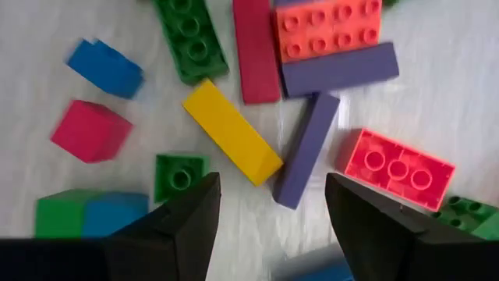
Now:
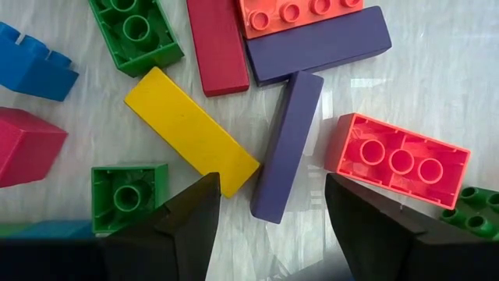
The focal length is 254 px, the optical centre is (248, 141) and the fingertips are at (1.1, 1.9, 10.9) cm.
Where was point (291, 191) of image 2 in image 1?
[307, 186]
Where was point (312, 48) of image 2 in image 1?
[333, 73]
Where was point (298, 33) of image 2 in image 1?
[323, 61]
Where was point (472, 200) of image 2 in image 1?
[456, 206]
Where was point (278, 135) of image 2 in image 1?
[300, 141]
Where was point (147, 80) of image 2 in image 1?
[201, 90]
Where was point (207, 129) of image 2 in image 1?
[245, 131]
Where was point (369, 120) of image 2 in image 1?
[374, 135]
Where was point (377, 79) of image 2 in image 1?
[386, 99]
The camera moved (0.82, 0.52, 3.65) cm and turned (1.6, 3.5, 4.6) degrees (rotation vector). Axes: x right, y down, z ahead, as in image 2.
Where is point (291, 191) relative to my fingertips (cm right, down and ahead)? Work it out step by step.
In image 1: (307, 186)
Lens distortion: small
With the camera's turn undone = (307, 186) rotated by (-1.6, -3.5, -4.6) degrees = (295, 188)
Disparity in x = 295 - 291 = 4 px, too small to triangulate
Depth ≈ 14.9 cm
Right of the camera = (x - centre x) · depth / focal length = (291 - 248) · 14.9 / 254 = 2.5 cm
Down from the camera = (y - centre y) · depth / focal length = (191 - 141) · 14.9 / 254 = 2.9 cm
From the fingertips = (right, down, depth) - fingertips = (2.5, 2.9, 14.9) - (1.1, 1.9, 10.9) = (1.4, 1.0, 4.0) cm
Between the fingers? no
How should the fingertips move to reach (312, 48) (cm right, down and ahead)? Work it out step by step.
In image 1: (333, 73)
Lens distortion: small
With the camera's turn undone = (333, 73) rotated by (-1.6, -3.5, -4.6) degrees = (310, 76)
Disparity in y = 76 - 48 = 28 px
Pixels from centre = 76 - 141 = -65 px
Depth = (focal length · move down - pixels from centre · move ahead) / disparity = (254 · 0.52 - (-65) · 3.65) / 28 = (132.08 - (-237.25)) / 28 = 369.33 / 28 = 13.2 cm
Right of the camera = (x - centre x) · depth / focal length = (312 - 248) · 13.2 / 254 = 3.3 cm
Down from the camera = (y - centre y) · depth / focal length = (48 - 141) · 13.2 / 254 = -4.8 cm
From the fingertips = (right, down, depth) - fingertips = (3.3, -4.8, 13.2) - (1.1, 1.9, 10.9) = (2.2, -6.7, 2.3) cm
Between the fingers? no
